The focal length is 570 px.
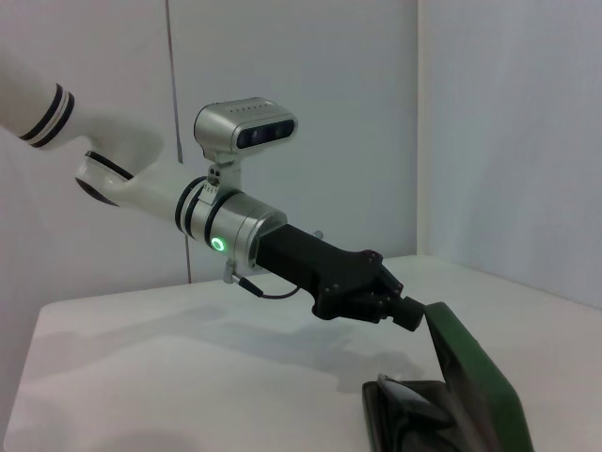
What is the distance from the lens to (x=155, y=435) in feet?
1.42

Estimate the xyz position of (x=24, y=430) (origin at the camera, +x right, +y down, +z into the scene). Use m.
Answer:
(-0.217, 0.156, 0.441)

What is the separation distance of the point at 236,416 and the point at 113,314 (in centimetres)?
33.1

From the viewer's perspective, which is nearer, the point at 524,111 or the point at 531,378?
the point at 531,378

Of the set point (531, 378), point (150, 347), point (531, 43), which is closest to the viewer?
point (531, 378)

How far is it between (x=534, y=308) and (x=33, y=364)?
0.56m

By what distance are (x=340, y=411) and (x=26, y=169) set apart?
54.1 cm

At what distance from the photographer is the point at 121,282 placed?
831mm

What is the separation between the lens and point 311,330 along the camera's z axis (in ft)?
2.13

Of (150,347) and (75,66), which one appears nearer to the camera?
(150,347)

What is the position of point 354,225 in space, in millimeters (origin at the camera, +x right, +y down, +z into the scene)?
(80, -4, 973)

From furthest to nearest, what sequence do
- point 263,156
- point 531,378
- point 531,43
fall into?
point 263,156 → point 531,43 → point 531,378

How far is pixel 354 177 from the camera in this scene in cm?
95.6

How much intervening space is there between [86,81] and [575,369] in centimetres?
67.4

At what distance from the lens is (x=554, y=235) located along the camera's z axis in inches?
28.72

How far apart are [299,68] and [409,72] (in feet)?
0.66

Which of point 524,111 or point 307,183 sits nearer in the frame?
point 524,111

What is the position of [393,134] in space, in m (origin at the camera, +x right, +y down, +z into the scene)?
(0.147, -0.159, 0.972)

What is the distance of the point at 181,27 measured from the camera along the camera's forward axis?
2.623 ft

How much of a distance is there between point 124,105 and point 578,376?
25.21 inches

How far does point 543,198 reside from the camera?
740 mm

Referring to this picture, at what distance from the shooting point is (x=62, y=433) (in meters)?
0.44

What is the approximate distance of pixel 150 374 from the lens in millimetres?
542
